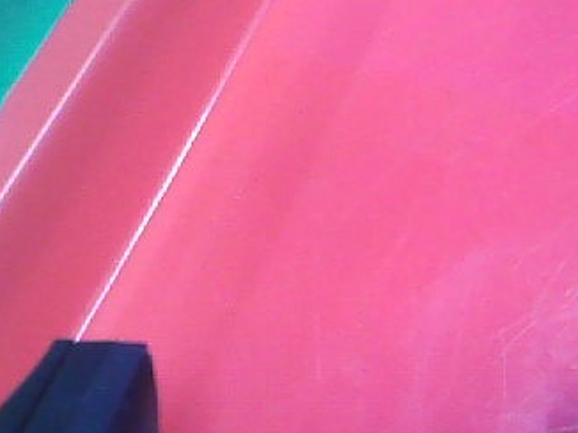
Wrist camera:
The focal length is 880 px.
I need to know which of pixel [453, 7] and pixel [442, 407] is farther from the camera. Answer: pixel [453, 7]
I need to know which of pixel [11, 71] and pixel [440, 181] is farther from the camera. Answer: pixel [11, 71]
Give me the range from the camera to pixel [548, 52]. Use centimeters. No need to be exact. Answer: 19 centimetres
